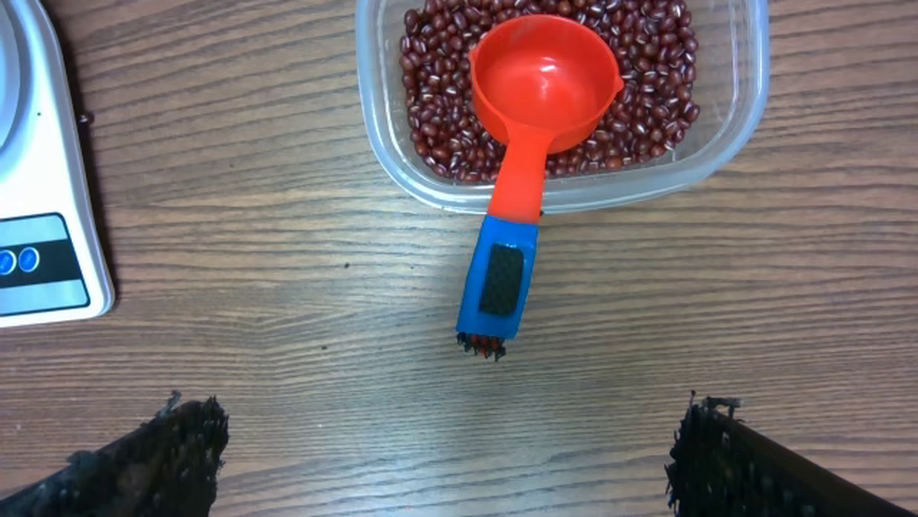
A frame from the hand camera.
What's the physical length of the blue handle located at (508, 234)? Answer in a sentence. Lengthwise, the blue handle located at (508, 234) comes in at around 43mm.
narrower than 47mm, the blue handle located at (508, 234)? yes
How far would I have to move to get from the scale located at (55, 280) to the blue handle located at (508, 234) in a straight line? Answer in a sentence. The vector from the scale located at (55, 280) to the blue handle located at (508, 234) has a length of 264mm.
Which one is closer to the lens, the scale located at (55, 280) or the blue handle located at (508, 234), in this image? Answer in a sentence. Looking at the scale located at (55, 280) and the blue handle located at (508, 234), the camera sits closer to the blue handle.
